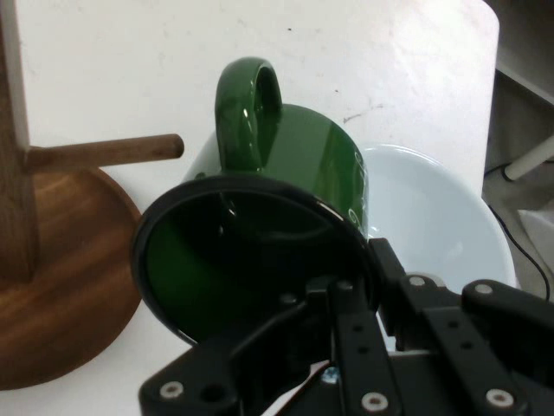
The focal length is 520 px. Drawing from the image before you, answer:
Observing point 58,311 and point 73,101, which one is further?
point 73,101

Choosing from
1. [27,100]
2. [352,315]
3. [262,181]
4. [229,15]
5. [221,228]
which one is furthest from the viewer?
[229,15]

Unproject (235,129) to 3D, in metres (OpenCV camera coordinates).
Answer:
(-0.013, -0.024, 0.160)

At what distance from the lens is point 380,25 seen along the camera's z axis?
0.532 m

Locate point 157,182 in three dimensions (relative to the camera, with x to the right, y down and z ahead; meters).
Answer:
(-0.084, -0.017, 0.366)

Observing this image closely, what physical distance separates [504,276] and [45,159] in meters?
0.269

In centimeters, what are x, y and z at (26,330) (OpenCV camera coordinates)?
(-13.7, 6.8, 28.9)

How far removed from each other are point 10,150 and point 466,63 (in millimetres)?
501

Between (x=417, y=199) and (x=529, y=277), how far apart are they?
41.10 inches

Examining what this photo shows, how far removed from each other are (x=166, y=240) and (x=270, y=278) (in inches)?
2.05

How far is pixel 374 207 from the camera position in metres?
0.361

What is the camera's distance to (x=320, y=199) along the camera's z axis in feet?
0.522

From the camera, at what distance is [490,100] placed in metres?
0.555

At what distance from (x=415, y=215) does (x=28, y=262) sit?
0.244 meters

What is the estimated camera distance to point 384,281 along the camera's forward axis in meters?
0.160

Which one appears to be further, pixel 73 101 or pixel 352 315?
pixel 73 101

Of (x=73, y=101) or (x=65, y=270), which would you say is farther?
(x=73, y=101)

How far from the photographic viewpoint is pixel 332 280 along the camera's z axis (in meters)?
0.162

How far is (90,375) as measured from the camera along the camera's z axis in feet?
0.988

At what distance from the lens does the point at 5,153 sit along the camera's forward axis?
7.00 inches

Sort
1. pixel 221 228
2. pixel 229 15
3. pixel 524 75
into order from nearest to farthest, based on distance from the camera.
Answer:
pixel 221 228 < pixel 229 15 < pixel 524 75

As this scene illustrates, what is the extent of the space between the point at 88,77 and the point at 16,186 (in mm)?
201

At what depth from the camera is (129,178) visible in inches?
14.13
